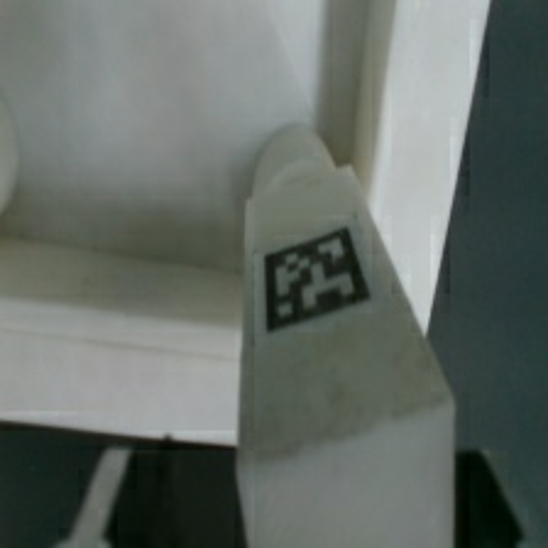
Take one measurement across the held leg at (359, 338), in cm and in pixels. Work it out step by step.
True size ≈ 3.3 cm
Edge pixels: (245, 338), (422, 338)
Size in the image = 422 - 245 = 177 px
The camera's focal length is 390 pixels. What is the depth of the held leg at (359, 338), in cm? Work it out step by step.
Depth = focal length × true size / size in the image = 390 × 3.3 / 177 = 7.3 cm
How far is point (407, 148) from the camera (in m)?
0.118
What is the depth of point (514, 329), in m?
0.171
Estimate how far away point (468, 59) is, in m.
0.113
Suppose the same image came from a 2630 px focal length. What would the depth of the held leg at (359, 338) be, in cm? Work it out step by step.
Depth = focal length × true size / size in the image = 2630 × 3.3 / 177 = 49.0 cm
